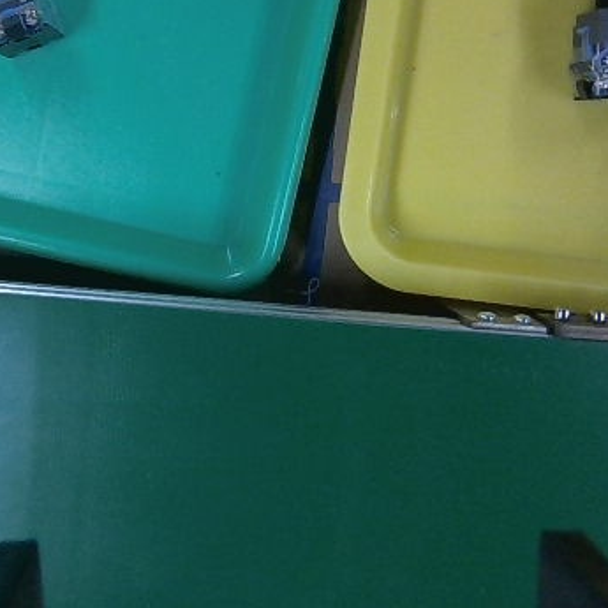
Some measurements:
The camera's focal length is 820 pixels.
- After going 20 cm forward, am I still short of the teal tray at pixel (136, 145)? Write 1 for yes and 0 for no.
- 1
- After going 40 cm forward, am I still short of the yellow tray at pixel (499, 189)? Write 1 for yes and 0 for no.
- 0
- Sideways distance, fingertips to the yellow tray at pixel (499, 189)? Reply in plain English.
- The lateral shift required before the jaws line up with the yellow tray at pixel (499, 189) is 120 mm to the right.
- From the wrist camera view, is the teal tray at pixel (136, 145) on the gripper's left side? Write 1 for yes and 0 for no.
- 1
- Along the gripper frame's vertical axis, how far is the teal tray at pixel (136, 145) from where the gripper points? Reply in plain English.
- In the tool frame, the vertical correction needed to align with the teal tray at pixel (136, 145) is 86 mm up.
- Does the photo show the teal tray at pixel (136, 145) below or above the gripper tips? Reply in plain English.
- In the photo, the teal tray at pixel (136, 145) is above the gripper tips.
